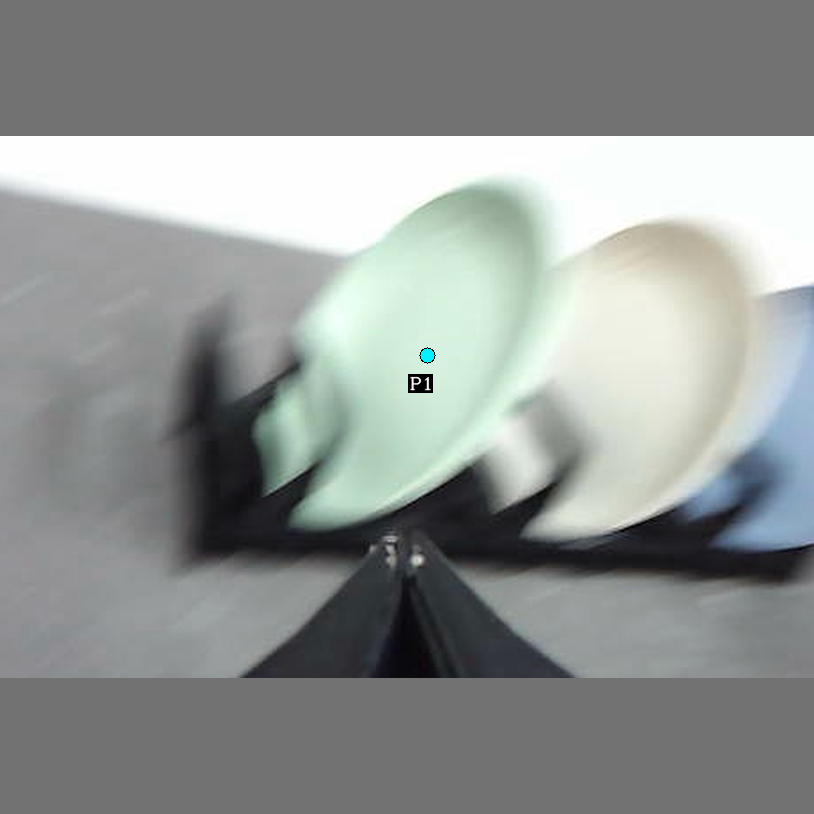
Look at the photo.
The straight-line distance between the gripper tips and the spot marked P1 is 11.8 inches.
